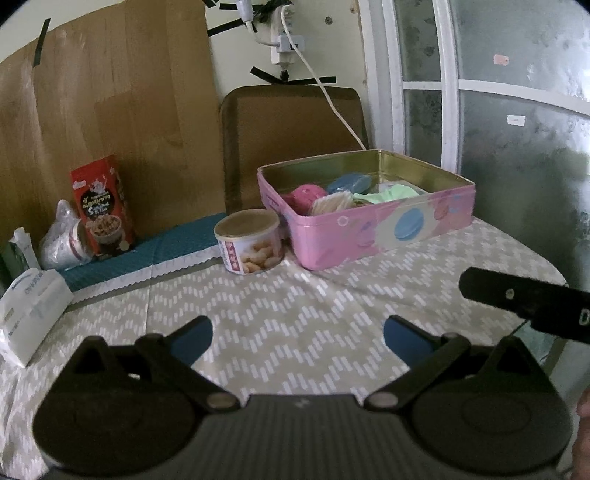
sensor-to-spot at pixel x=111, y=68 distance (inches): 13.9
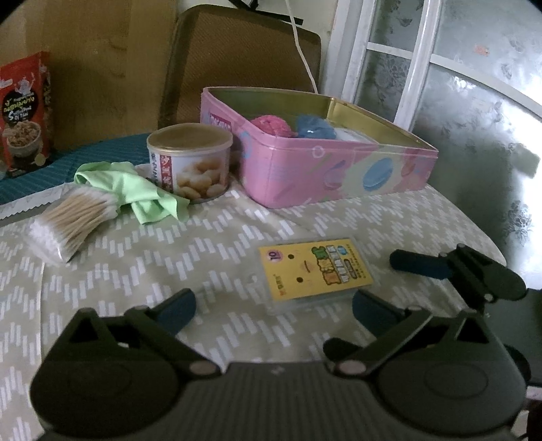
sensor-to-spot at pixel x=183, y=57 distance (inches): 14.3
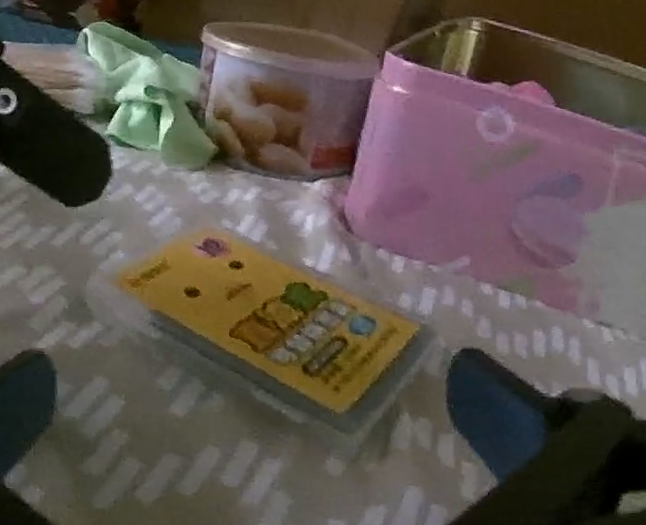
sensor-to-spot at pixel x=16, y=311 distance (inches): 6.7
